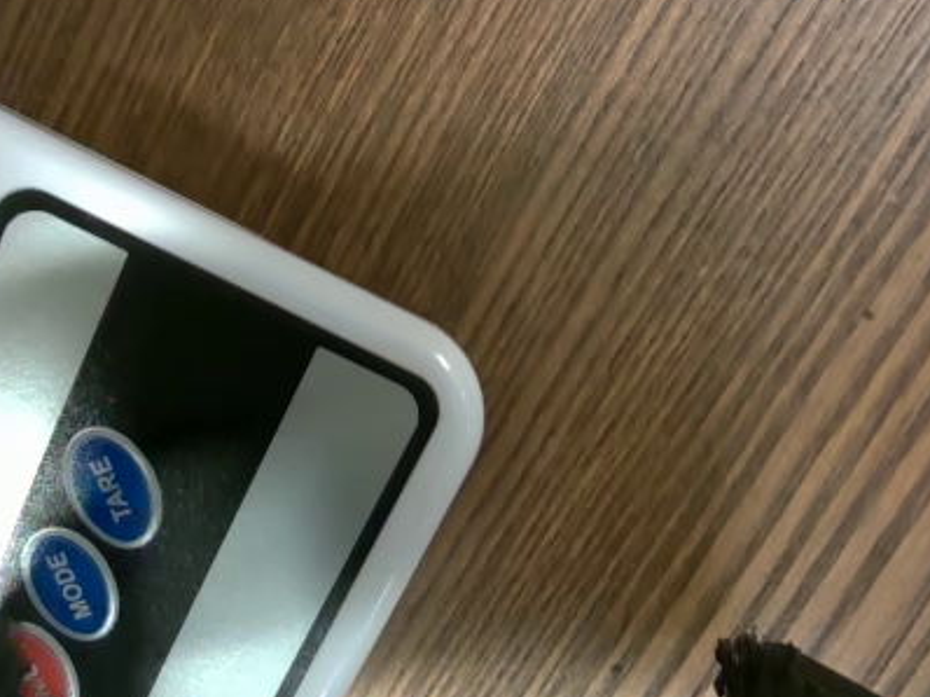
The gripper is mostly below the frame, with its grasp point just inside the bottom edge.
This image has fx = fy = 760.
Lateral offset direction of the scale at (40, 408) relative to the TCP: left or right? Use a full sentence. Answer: Horizontally, the scale at (40, 408) is offset from the gripper to the left.
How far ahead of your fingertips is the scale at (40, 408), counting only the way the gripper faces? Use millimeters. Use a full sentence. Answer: The along-axis distance from the fingertips to the scale at (40, 408) works out to 9 mm.
